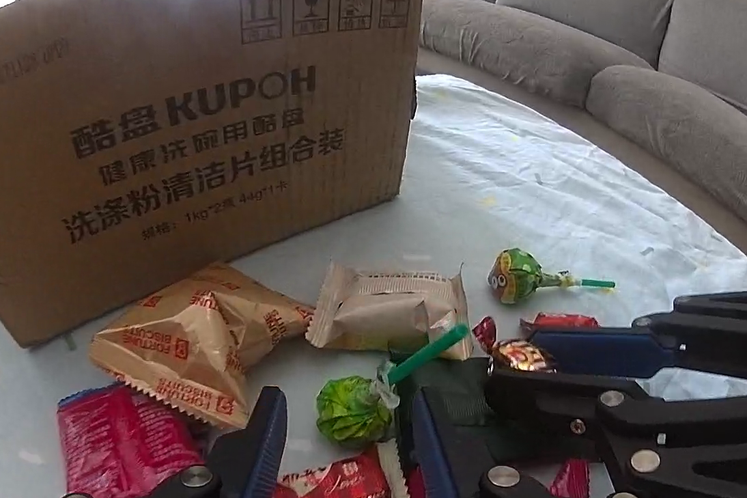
Operator: After a quarter turn clockwise of the image, which of the brown biscuit packet located at (362, 309) or the green candy located at (355, 417) lies closer to the left edge?
A) the brown biscuit packet B) the green candy
Robot: B) the green candy
Operator: Sorting the image centre and the brown cardboard box located at (139, 123) by x descending, which comes first, the centre or the object?
A) the centre B) the object
Robot: A) the centre
Operator: Turn the image a quarter turn counterclockwise. Which of the brown biscuit packet located at (362, 309) or the green candy located at (355, 417) would then be further right?
A) the green candy B) the brown biscuit packet
Robot: A) the green candy
